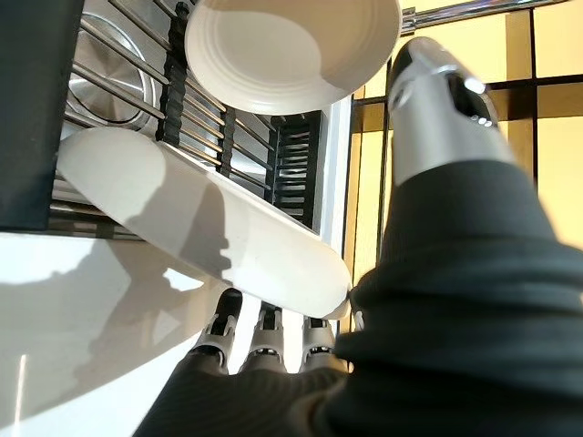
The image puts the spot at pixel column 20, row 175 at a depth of 8 centimeters.
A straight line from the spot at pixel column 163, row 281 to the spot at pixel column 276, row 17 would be 22 centimeters long.
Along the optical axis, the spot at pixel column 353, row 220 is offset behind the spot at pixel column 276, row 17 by 26 centimeters.
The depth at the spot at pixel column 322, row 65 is 28 centimeters.
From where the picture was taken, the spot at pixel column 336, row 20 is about 23 centimeters away.
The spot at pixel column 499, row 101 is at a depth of 42 centimeters.
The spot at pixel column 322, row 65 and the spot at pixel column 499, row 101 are 32 centimeters apart.
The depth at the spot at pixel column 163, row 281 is 13 centimeters.
